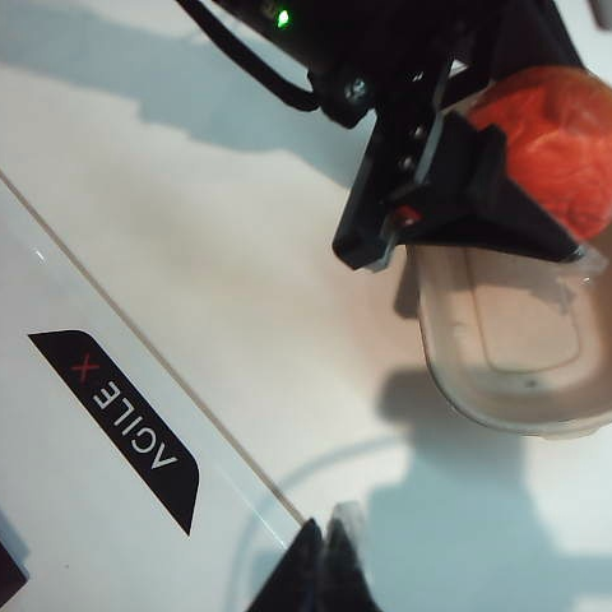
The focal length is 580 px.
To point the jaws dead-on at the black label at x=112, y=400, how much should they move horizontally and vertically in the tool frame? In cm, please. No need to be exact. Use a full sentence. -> To line the gripper up with the black label at x=112, y=400 in its own frame, it should move 15 centimeters to the left and 14 centimeters down.
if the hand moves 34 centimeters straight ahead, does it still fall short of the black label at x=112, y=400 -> no
